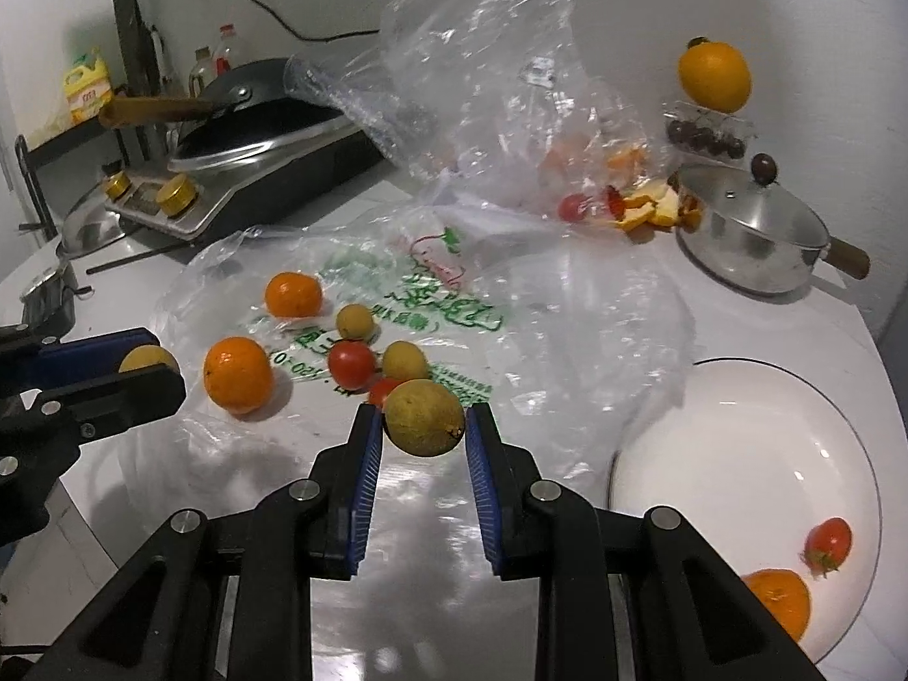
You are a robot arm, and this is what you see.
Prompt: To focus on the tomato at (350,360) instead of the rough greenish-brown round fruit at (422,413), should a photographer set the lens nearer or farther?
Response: farther

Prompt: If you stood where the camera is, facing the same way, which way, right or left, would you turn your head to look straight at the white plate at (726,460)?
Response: right

